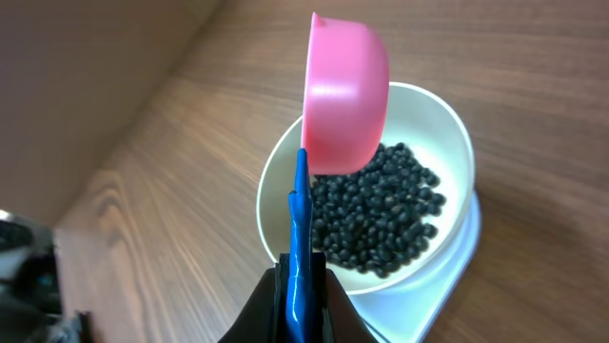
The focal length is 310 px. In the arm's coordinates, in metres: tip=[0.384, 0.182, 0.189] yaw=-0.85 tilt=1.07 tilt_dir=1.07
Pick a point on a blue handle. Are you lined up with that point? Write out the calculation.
Blue handle: at (299, 299)
Going straight down, the gripper lands at: (428, 326)
Gap right in the image: about 0.012 m, ignoring height (the point only appears left of the landing spot because of the viewpoint)
Gap up in the image: about -0.008 m, ignoring height (the point only appears above the landing spot because of the viewpoint)
Image right, in the arm's axes = (cos(yaw), sin(yaw)) = (cos(-0.85), sin(-0.85)) = (0.660, -0.751)
Image up, in the arm's axes = (-sin(yaw), cos(yaw)) = (0.751, 0.660)
Move = gap right * image right + gap up * image up = 0.012 * (0.660, -0.751) + (-0.008) * (0.751, 0.660) = (0.002, -0.014) m
Target = tip + move = (0.384, 0.182) + (0.002, -0.014) = (0.386, 0.168) m
Distance to move = sqrt(0.002^2 + (-0.014)^2) = 0.014 m
Lined up (within 0.02 m)? 0.014 < 0.02, so yes
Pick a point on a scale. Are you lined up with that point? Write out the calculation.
Scale: at (398, 311)
Going straight down, the gripper lands at: (428, 326)
Gap right in the image: about -0.019 m
Gap up in the image: about 0.012 m
Image right, in the arm's axes = (cos(yaw), sin(yaw)) = (cos(-0.85), sin(-0.85)) = (0.660, -0.751)
Image up, in the arm's axes = (-sin(yaw), cos(yaw)) = (0.751, 0.660)
Move = gap right * image right + gap up * image up = -0.019 * (0.660, -0.751) + 0.012 * (0.751, 0.660) = (-0.004, 0.022) m
Target = tip + move = (0.384, 0.182) + (-0.004, 0.022) = (0.380, 0.204) m
Distance to move = sqrt((-0.004)^2 + 0.022^2) = 0.022 m
Lined up (within 0.02 m)? 0.022 >= 0.02, so no
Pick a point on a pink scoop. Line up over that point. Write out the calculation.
Pink scoop: at (347, 63)
Going straight down, the gripper lands at: (428, 326)
Gap right in the image: about 0.026 m, ignoring height (the point only appears left of the landing spot because of the viewpoint)
Gap up in the image: about 0.075 m
Image right, in the arm's axes = (cos(yaw), sin(yaw)) = (cos(-0.85), sin(-0.85)) = (0.660, -0.751)
Image up, in the arm's axes = (-sin(yaw), cos(yaw)) = (0.751, 0.660)
Move = gap right * image right + gap up * image up = 0.026 * (0.660, -0.751) + 0.075 * (0.751, 0.660) = (0.073, 0.030) m
Target = tip + move = (0.384, 0.182) + (0.073, 0.030) = (0.457, 0.212) m
Distance to move = sqrt(0.073^2 + 0.030^2) = 0.079 m
Lined up already (within 0.02 m)? 0.079 >= 0.02, so no
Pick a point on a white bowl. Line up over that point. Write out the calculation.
White bowl: at (423, 124)
Going straight down, the gripper lands at: (428, 326)
Gap right in the image: about 0.036 m
Gap up in the image: about 0.138 m
Image right, in the arm's axes = (cos(yaw), sin(yaw)) = (cos(-0.85), sin(-0.85)) = (0.660, -0.751)
Image up, in the arm's axes = (-sin(yaw), cos(yaw)) = (0.751, 0.660)
Move = gap right * image right + gap up * image up = 0.036 * (0.660, -0.751) + 0.138 * (0.751, 0.660) = (0.127, 0.064) m
Target = tip + move = (0.384, 0.182) + (0.127, 0.064) = (0.511, 0.246) m
Distance to move = sqrt(0.127^2 + 0.064^2) = 0.142 m
Lined up already (within 0.02 m)? 0.142 >= 0.02, so no
